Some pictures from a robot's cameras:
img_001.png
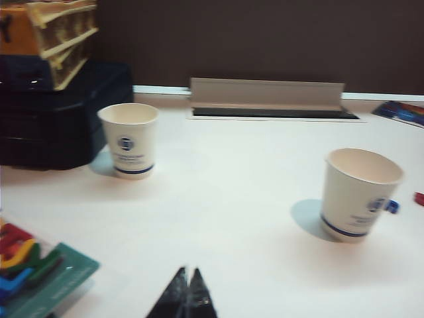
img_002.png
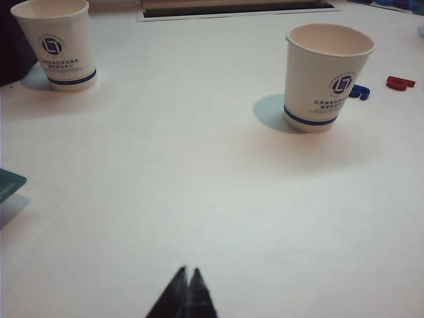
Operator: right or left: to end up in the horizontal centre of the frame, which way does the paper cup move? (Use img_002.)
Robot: left
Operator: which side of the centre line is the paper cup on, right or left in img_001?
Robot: left
